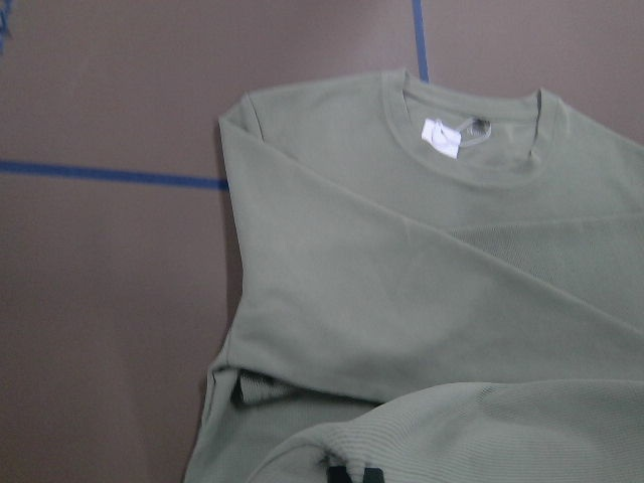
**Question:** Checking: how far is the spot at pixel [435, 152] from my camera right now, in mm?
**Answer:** Approx. 432 millimetres

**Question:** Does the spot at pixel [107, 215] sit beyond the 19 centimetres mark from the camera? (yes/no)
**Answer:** Yes

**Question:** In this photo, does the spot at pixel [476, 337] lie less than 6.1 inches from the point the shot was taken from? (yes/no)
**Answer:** No

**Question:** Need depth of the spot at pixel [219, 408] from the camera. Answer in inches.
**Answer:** Approx. 13.1 inches

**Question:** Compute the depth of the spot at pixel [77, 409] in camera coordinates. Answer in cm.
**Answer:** Approx. 32.9 centimetres

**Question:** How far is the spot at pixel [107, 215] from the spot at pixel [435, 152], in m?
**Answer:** Approx. 0.288 metres

